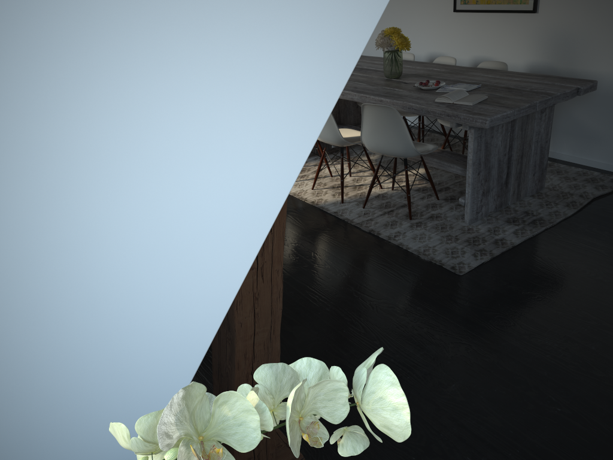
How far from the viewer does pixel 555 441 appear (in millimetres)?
1911

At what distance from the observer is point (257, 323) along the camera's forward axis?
4.77ft

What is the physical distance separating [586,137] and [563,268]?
1737 millimetres

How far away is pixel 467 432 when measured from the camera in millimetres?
1981

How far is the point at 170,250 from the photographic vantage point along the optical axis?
24.1 inches

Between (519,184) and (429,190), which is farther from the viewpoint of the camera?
(429,190)

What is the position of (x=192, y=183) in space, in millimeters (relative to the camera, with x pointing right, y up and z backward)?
(-130, 53, -603)

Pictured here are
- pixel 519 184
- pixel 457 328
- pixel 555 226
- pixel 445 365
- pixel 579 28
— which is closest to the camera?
pixel 445 365

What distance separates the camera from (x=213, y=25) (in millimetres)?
558

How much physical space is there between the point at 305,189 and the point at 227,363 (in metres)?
2.86

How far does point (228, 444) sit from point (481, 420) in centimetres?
197

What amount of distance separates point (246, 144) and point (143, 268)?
0.19 meters

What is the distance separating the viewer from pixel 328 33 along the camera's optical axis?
2.12ft

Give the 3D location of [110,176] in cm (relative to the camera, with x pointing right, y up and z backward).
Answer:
(-20, 6, -55)

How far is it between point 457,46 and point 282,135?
4.71 m

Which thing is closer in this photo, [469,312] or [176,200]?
[176,200]

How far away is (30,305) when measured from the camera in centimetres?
54

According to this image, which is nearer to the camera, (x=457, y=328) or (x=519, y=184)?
(x=457, y=328)

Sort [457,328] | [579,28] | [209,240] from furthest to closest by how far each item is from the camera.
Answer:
1. [579,28]
2. [457,328]
3. [209,240]

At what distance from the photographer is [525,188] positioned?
12.2ft

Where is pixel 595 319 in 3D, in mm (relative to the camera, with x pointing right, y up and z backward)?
(1364, -423, -2507)

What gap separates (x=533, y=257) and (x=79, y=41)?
9.80 ft

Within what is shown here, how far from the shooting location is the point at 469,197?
11.1 feet
